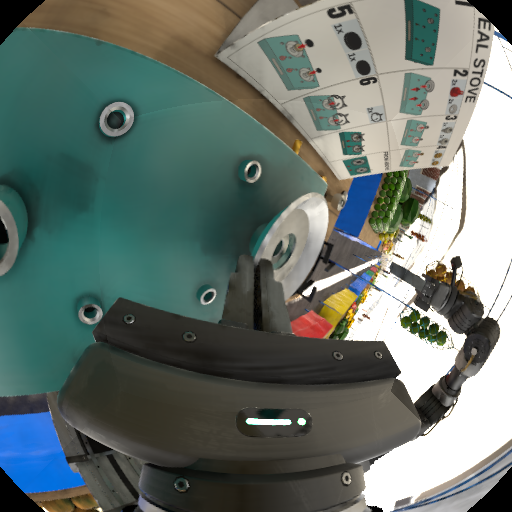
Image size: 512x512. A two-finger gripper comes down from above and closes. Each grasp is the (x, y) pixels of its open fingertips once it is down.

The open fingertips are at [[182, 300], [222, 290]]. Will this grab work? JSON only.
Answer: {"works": true}

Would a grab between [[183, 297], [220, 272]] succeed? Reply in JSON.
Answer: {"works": false, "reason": "slips"}

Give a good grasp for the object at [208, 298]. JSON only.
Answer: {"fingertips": [[190, 307], [218, 278]]}

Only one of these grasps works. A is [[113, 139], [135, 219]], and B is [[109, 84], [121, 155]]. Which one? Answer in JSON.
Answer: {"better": "B", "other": "finger_hits_object"}

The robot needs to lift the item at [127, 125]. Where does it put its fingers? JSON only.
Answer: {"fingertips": [[92, 96], [138, 145]]}

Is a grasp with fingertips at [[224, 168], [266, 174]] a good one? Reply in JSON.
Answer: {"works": true}

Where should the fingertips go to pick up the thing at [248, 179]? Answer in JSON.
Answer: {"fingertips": [[241, 193], [254, 147]]}

